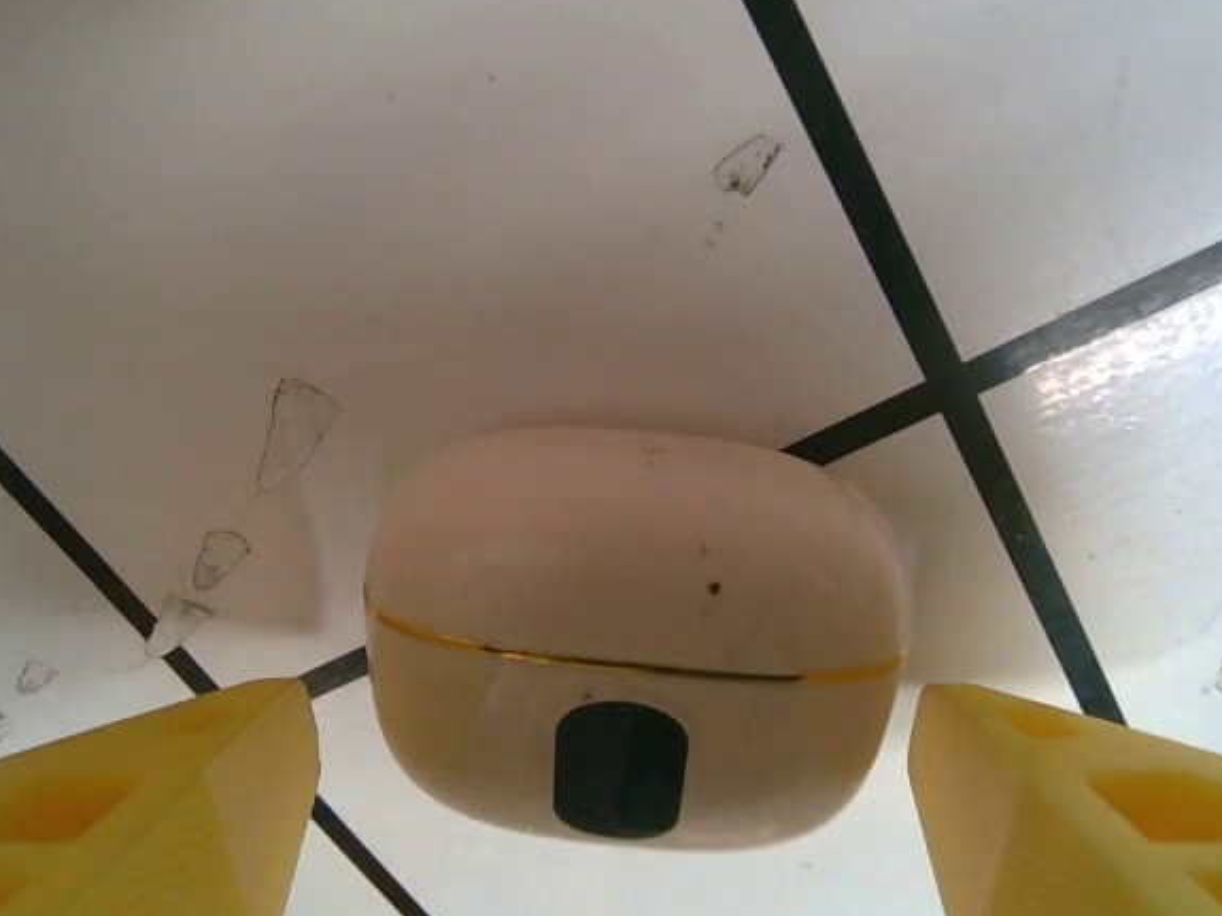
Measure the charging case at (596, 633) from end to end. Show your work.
True size: about 5.2 cm
Opposite edges: (365, 613), (899, 660)
Apparent size = sqrt((899 - 365)^2 + (660 - 613)^2) = 536 px
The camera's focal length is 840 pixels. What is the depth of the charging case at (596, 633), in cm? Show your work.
Distance = focal length * true size / apparent size = 840 * 5.2 / 536 = 8.1 cm
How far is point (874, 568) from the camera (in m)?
0.079
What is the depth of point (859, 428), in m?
0.089
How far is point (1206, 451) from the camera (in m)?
0.087
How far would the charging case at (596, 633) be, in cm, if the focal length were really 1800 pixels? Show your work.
Distance = focal length * true size / apparent size = 1800 * 5.2 / 536 = 17.5 cm
